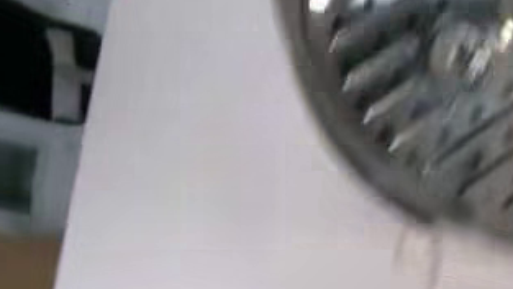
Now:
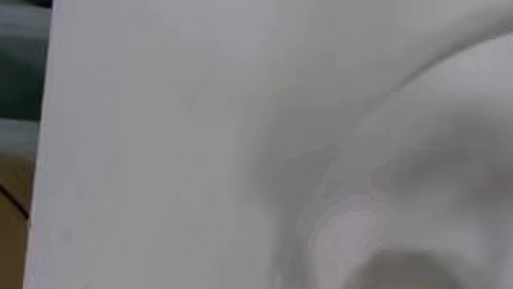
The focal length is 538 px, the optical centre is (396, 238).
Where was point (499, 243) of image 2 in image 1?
out of view
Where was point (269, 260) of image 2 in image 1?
out of view
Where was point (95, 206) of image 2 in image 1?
out of view
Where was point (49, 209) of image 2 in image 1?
out of view
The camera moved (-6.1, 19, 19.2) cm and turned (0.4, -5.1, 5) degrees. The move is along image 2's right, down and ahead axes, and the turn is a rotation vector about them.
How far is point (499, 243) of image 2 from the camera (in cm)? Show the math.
Match in image 1: out of view, so can't triangulate
Depth: about 27.4 cm
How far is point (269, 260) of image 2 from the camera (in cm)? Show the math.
Match in image 1: out of view, so can't triangulate
Depth: about 28.0 cm
